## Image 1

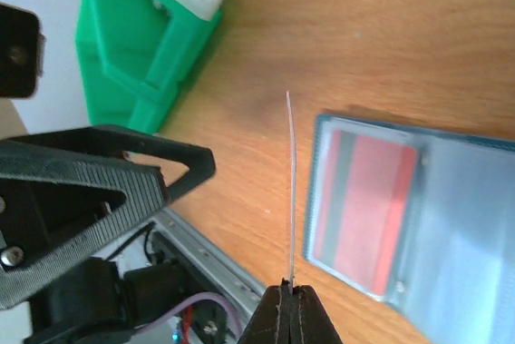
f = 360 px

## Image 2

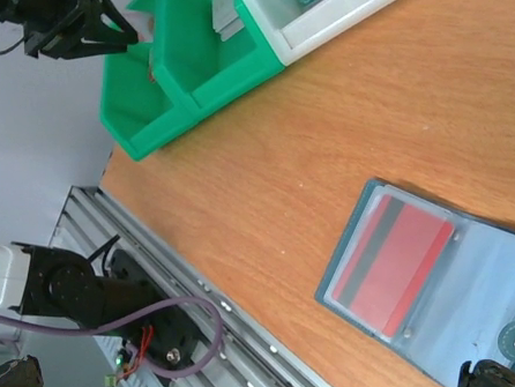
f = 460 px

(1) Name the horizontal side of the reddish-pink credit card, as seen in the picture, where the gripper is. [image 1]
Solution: Left
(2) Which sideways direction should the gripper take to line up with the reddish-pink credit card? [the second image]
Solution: Right
